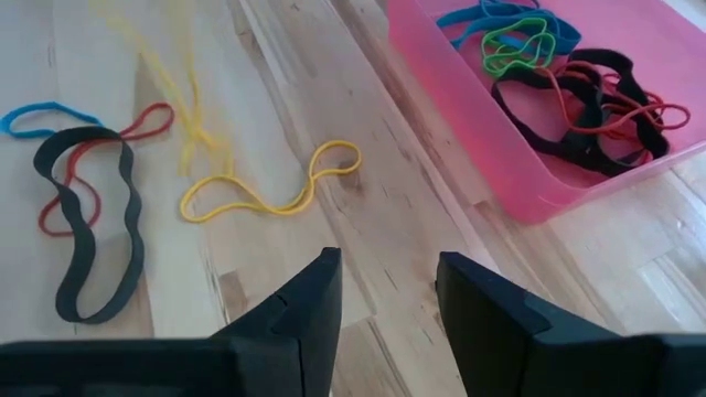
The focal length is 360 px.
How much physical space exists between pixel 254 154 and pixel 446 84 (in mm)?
158

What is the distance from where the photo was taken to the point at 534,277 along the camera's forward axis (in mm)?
239

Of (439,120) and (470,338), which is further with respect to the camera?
(439,120)

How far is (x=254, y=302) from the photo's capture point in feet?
0.742

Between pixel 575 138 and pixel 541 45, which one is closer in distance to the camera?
pixel 575 138

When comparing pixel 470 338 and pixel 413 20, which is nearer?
pixel 470 338

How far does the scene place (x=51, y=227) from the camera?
245 mm

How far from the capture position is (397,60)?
0.332 meters

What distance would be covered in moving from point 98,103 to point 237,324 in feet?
1.061

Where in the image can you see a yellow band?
(277, 210)

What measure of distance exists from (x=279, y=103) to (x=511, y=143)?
0.614 ft

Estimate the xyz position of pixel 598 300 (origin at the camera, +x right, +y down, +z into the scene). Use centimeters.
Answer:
(15.6, 6.6, 23.3)

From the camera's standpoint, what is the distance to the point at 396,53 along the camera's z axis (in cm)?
33.6

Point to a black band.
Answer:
(91, 225)

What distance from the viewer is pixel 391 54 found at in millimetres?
335

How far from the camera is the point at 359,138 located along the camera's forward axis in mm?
288

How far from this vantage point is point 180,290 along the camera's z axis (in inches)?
8.99

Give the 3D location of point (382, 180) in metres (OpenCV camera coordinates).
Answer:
(0.017, -0.014, 0.271)

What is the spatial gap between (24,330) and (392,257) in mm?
229
